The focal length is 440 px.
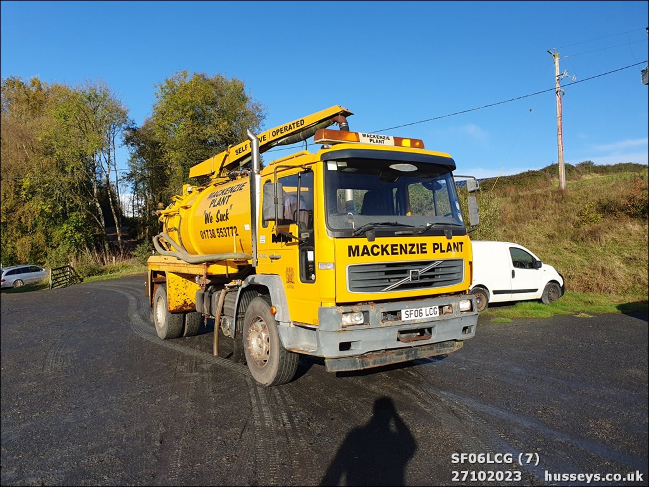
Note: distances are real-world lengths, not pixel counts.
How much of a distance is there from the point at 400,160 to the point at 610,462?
3574mm

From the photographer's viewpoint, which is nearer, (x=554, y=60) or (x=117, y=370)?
(x=117, y=370)

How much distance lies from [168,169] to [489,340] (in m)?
28.9

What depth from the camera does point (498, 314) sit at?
10492 millimetres

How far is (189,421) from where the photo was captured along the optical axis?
453 centimetres

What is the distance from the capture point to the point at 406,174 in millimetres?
5418

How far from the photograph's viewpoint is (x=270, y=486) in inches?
129

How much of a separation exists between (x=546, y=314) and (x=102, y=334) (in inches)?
394

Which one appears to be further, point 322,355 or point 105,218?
point 105,218

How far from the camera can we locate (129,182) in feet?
117

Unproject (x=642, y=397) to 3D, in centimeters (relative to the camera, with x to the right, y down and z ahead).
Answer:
(356, 173, 488)

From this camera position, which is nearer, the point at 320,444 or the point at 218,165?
the point at 320,444

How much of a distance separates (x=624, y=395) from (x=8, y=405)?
23.1ft

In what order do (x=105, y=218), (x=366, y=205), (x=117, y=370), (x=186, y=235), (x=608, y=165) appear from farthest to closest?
(x=105, y=218)
(x=608, y=165)
(x=186, y=235)
(x=117, y=370)
(x=366, y=205)

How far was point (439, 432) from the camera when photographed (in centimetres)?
407

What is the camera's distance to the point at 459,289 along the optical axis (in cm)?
542

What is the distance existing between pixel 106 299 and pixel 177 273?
29.6 ft

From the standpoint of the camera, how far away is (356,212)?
16.2 feet

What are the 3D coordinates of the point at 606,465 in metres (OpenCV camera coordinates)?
(2.22, 1.75, 3.42)

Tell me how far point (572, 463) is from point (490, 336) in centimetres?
488

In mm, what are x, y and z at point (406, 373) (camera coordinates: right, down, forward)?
(1123, 1771, 5938)

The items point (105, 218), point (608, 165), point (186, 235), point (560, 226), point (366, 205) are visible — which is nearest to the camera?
point (366, 205)

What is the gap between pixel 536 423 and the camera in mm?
4250
